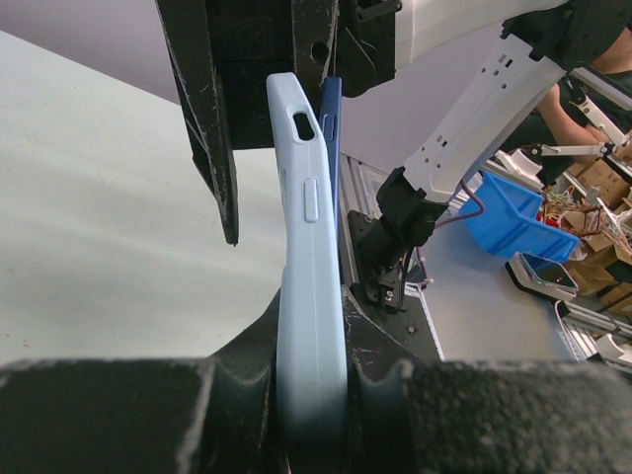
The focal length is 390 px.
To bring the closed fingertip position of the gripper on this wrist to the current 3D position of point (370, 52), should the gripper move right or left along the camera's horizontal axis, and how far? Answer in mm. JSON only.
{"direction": "right", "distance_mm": 41}

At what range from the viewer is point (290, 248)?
0.086 meters

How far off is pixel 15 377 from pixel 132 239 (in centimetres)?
42.1

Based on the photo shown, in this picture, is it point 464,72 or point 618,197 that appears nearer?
point 464,72

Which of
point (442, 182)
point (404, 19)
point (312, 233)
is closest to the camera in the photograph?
point (312, 233)

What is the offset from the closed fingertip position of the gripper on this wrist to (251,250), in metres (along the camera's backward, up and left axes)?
(-0.344, 0.005, 0.085)

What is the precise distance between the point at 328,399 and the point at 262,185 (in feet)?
1.845

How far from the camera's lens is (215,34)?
0.566ft

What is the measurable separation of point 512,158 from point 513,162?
0.015 meters

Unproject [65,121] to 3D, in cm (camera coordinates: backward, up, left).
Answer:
(-49.7, 15.4, 33.0)

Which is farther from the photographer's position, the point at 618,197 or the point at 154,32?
the point at 618,197

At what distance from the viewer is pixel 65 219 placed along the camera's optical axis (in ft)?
1.289

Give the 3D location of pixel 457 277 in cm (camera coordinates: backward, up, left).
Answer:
(-70.4, -6.9, -25.3)

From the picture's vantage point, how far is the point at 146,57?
2.189 ft

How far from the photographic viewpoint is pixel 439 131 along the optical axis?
0.464 metres

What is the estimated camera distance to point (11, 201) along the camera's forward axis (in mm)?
378

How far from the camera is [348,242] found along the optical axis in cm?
60.4

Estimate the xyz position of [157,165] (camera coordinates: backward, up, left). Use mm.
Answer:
(-523, 102, 221)

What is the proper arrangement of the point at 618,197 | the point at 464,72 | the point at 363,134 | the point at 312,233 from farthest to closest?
the point at 618,197
the point at 363,134
the point at 464,72
the point at 312,233

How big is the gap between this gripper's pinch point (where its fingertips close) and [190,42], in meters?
0.116

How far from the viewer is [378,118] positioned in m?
0.779

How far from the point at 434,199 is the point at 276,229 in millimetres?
220

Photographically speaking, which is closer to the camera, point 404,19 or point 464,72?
point 404,19

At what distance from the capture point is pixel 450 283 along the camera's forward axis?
67.5 cm

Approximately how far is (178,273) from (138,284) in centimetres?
4.4

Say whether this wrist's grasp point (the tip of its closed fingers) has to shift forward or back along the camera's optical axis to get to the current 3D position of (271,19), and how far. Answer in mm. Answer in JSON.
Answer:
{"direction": "forward", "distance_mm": 23}

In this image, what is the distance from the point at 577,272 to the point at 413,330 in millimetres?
3845
